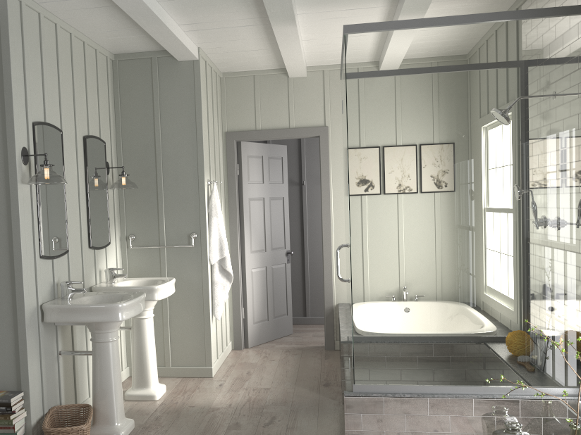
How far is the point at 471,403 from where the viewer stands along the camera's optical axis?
3.23 metres

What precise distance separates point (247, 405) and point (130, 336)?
136 centimetres

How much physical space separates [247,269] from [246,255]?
15 cm

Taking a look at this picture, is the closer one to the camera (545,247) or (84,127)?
(545,247)

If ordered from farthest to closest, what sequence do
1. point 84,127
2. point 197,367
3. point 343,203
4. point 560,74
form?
point 343,203 → point 197,367 → point 84,127 → point 560,74

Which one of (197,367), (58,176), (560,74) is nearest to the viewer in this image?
(560,74)

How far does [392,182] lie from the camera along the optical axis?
129 inches

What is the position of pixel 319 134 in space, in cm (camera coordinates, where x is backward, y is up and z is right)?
(-613, 80, 28)

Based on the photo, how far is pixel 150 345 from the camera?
184 inches

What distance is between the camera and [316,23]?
4.69 m

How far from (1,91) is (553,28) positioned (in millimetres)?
2954

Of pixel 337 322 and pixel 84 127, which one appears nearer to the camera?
pixel 84 127

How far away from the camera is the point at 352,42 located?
326cm

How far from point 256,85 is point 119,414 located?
3527 mm

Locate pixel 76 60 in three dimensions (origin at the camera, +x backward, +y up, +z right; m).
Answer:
(-4.45, 1.14, -1.56)

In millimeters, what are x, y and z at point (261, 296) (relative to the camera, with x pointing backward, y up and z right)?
(-6495, -830, -300)

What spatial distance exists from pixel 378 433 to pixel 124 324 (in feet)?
9.04

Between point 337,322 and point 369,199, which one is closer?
point 369,199

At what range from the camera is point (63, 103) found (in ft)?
13.6

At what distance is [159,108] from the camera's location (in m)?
5.21

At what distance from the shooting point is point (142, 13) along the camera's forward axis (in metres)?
3.88

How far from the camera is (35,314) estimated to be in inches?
144

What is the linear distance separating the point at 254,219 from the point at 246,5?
2.65 m
